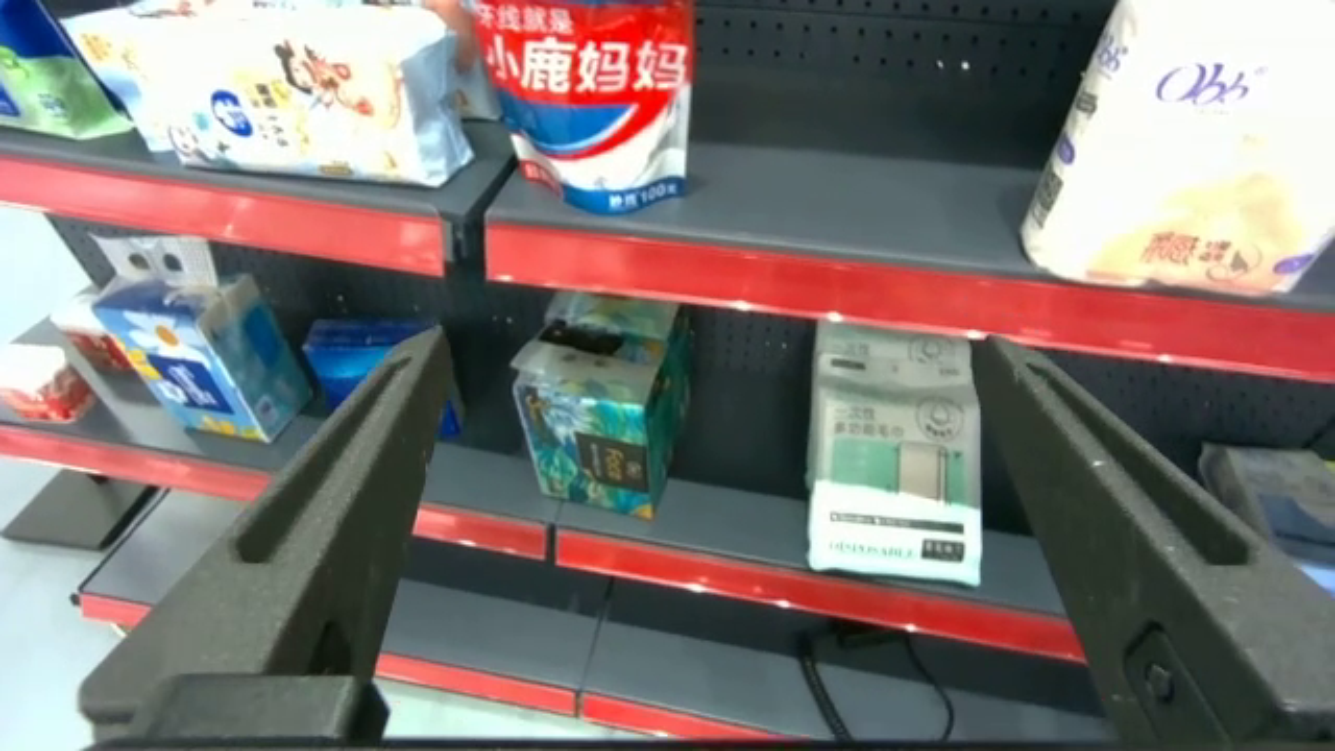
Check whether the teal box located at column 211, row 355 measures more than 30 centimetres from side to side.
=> nope
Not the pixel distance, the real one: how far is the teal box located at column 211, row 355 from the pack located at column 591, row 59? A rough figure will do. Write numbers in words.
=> fifty-four centimetres
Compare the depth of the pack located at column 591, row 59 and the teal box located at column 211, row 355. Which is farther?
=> the teal box
